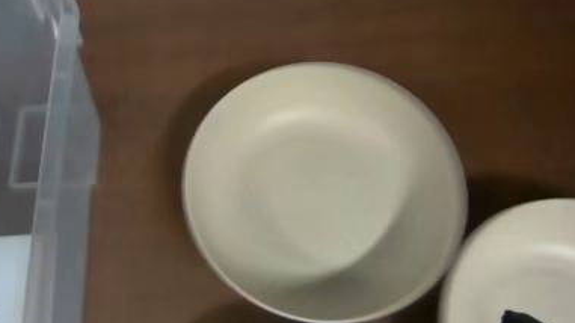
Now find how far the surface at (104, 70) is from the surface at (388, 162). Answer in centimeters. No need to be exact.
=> About 27cm, straight-line.
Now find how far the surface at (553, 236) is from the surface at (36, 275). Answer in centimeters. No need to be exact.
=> About 36cm, straight-line.
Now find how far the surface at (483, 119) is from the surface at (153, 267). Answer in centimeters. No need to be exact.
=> About 31cm, straight-line.
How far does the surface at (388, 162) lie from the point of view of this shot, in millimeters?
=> It's about 419mm away.
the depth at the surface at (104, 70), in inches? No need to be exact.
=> I'd say 17in.
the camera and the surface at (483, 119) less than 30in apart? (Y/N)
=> Y.
